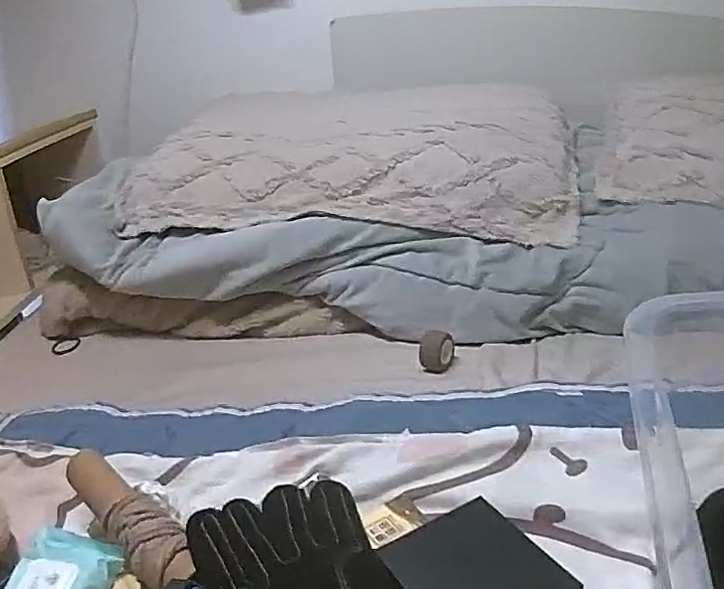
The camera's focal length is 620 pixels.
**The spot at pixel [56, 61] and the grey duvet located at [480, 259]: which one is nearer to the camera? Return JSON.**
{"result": "grey duvet located at [480, 259]"}

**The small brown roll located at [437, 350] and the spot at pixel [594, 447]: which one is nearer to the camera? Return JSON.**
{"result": "spot at pixel [594, 447]"}

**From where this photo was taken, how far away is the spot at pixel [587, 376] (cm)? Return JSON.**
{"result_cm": 61.1}

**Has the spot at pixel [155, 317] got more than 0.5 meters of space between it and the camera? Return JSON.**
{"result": true}

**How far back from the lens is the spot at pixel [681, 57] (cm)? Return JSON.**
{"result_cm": 93.0}

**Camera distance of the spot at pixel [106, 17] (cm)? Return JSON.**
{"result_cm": 107.7}

